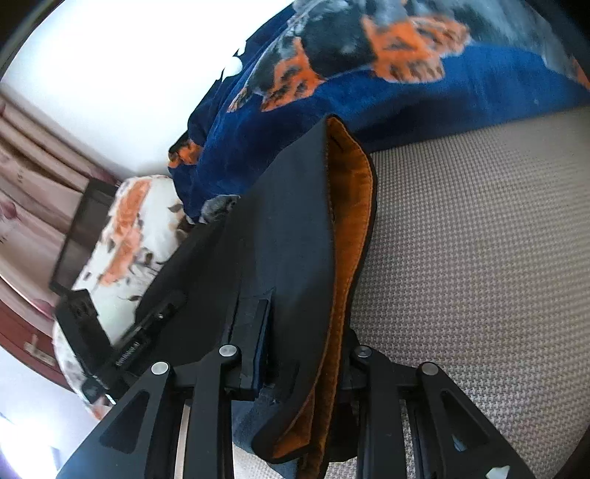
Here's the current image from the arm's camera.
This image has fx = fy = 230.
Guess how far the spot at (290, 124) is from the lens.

0.175 meters

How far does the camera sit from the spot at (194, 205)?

0.298 meters

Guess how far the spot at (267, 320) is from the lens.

0.099 meters

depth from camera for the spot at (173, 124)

0.380 meters

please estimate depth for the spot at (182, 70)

0.263 meters

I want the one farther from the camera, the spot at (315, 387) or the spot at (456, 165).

The spot at (456, 165)

